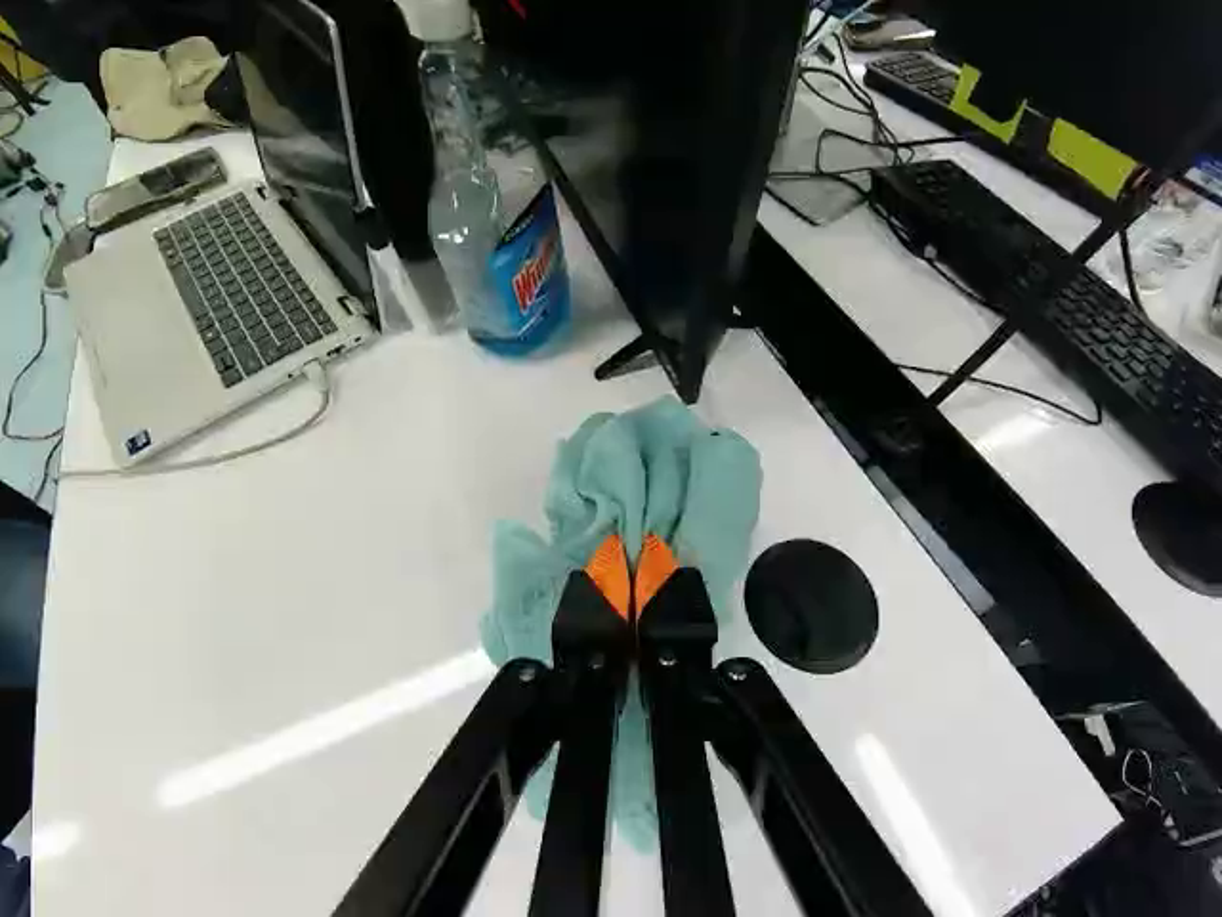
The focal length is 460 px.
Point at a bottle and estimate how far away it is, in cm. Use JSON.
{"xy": [499, 253], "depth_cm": 32.4}
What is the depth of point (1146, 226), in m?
0.414
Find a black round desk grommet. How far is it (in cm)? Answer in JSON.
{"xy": [812, 606], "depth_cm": 31.2}
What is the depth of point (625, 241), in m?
0.333
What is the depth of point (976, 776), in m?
0.269
